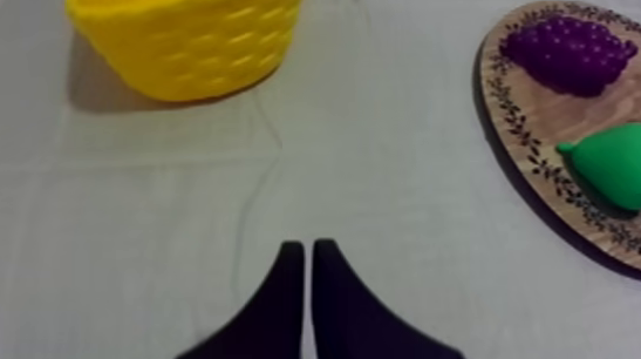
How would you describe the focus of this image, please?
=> Slightly soft and blurry.
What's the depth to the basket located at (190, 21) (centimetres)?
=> The distance between the camera and the basket located at (190, 21) comes out to 28.0 cm.
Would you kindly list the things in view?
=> I can see a yellow basket, a patterned wooden plate, purple grapes, a green object, a pale surface and dark gripper tips.
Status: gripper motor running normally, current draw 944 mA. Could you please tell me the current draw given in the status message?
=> The reported current draw is 944 mA.
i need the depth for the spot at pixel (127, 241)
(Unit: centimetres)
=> The picture puts the spot at pixel (127, 241) at a depth of 29.6 cm.
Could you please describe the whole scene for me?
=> A yellow basket with a woven texture sits on a pale, lightly creased surface at the upper left. On the right, a wooden plate with a dark leafy border holds a purple bunch of toy-like grapes and a smooth green object. The dark tips of a gripper reach in from the bottom edge.
